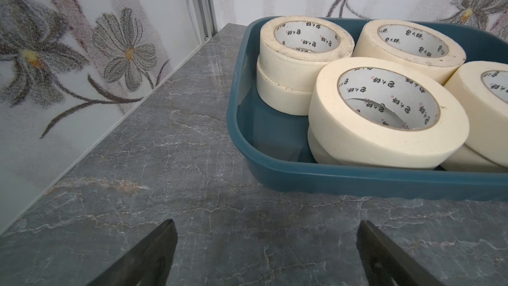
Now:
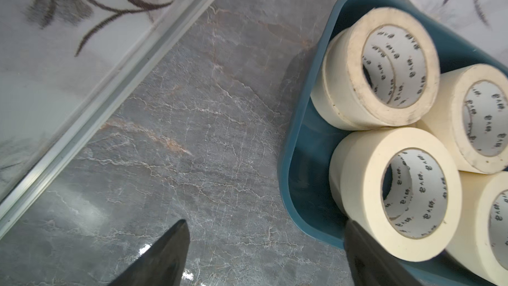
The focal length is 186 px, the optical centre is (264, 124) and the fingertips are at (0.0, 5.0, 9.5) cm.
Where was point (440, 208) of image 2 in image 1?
[429, 101]
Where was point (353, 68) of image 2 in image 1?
[270, 42]
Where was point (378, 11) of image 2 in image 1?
[276, 18]
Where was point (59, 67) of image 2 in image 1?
[20, 148]
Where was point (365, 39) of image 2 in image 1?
[273, 30]
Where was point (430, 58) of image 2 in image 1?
[333, 26]
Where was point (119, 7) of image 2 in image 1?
[90, 97]
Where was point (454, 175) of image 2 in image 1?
[416, 74]
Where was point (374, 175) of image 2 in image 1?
[328, 91]
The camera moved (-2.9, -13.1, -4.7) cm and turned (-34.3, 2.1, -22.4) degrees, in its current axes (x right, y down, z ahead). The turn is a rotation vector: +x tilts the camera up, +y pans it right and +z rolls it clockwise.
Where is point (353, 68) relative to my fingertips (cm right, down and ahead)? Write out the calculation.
Same point in image 1: (270, 42)
Lens distortion: small
Corrected for the turn = (270, 42) rotated by (34.3, -2.1, 22.4) degrees = (349, -151)
Disparity in y = -151 - 68 = -219 px
Pixels from centre = -151 - 124 = -275 px
Depth = (focal length · move down - pixels from centre · move ahead) / disparity = (186 · (-13.1) - (-275) · (-4.7)) / (-219) = (-2436.6 - 1292.5) / (-219) = -3729.1 / (-219) = 17.0 cm
Right of the camera ≈ 8.1 cm
Down from the camera ≈ -4.8 cm
From the fingertips = (right, down, depth) - fingertips = (8.1, -4.8, 17.0) - (0.0, 5.0, 9.5) = (8.1, -9.8, 7.5) cm
If I closed now, would that point be between the fingertips? no
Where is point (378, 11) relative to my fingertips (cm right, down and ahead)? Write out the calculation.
Same point in image 1: (276, 18)
Lens distortion: small
Corrected for the turn = (276, 18) rotated by (34.3, -2.1, 22.4) degrees = (387, -215)
Disparity in y = -215 - 11 = -226 px
Pixels from centre = -215 - 124 = -339 px
Depth = (focal length · move down - pixels from centre · move ahead) / disparity = (186 · (-13.1) - (-339) · (-4.7)) / (-226) = (-2436.6 - 1593.3) / (-226) = -4029.9 / (-226) = 17.8 cm
Right of the camera ≈ 10.9 cm
Down from the camera ≈ -10.2 cm
From the fingertips = (right, down, depth) - fingertips = (10.9, -10.2, 17.8) - (0.0, 5.0, 9.5) = (10.9, -15.2, 8.3) cm
If I closed now, would that point be between the fingertips? no
